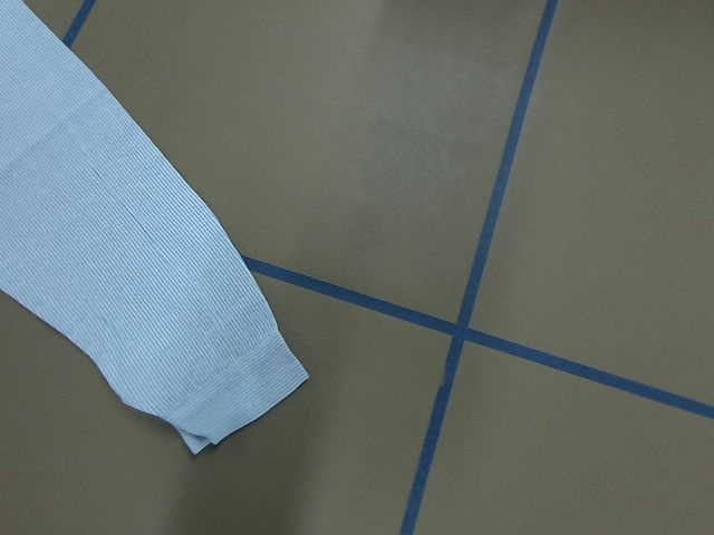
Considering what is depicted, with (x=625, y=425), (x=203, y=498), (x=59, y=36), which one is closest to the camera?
(x=203, y=498)

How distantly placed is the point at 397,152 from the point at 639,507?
0.341 metres

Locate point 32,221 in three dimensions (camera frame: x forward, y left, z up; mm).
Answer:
(416, 263, 36)

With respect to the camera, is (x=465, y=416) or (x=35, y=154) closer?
(x=465, y=416)

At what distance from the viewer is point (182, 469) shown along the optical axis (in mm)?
382

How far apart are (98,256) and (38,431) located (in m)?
0.138

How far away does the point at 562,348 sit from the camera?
1.366ft

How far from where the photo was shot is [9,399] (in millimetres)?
386

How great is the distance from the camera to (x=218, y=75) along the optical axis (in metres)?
0.454

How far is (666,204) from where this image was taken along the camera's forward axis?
0.449m

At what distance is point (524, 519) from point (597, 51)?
16.28 inches

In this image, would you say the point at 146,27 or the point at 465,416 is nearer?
the point at 465,416

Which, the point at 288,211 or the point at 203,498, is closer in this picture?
the point at 203,498

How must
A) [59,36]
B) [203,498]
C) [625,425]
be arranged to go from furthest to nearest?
[59,36]
[625,425]
[203,498]

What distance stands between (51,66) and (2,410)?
0.950 feet

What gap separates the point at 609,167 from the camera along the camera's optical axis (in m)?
0.454

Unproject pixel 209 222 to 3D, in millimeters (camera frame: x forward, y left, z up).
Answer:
(423, 122, 36)

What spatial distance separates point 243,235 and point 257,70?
152 mm

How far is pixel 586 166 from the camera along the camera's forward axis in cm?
45.3

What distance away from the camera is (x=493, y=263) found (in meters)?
0.429

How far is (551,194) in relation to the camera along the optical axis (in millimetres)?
445

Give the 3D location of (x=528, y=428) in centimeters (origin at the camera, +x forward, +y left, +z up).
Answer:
(40.1, -13.2, -12.7)

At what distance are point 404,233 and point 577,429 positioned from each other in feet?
0.677
